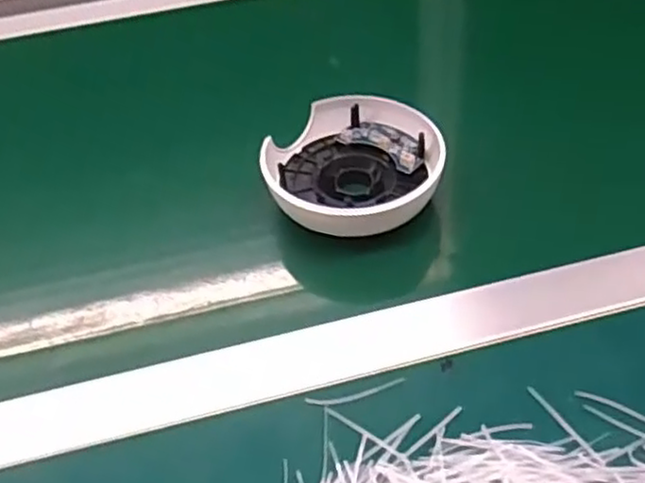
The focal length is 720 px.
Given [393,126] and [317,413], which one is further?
[393,126]

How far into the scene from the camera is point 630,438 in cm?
34.9

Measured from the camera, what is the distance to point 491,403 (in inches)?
14.48

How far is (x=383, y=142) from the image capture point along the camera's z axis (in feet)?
1.623

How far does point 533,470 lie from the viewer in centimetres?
33.9

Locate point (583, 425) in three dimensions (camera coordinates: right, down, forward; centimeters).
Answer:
(13.1, 9.3, 35.7)

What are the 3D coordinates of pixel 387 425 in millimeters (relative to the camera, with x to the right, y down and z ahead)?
(33, 94, 365)

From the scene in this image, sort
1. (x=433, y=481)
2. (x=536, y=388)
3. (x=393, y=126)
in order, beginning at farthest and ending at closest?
(x=393, y=126) → (x=536, y=388) → (x=433, y=481)

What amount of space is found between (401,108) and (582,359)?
0.211 m

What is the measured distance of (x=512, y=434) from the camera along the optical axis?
13.91 inches

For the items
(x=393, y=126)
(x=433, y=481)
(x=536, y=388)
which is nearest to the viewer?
(x=433, y=481)

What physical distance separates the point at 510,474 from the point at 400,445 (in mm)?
54

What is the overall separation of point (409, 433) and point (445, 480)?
3.1 centimetres

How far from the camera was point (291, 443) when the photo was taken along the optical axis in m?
0.366

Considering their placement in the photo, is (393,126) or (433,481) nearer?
(433,481)

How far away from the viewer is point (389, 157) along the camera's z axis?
19.07 inches

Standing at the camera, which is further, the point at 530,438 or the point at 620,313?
the point at 620,313

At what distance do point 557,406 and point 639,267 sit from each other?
0.372ft

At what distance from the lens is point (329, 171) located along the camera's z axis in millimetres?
495

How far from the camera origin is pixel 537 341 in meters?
0.394

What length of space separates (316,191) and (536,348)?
0.580 feet

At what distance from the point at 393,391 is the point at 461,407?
0.037 metres

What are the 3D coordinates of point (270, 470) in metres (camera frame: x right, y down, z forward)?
(-0.026, 0.114, 0.357)
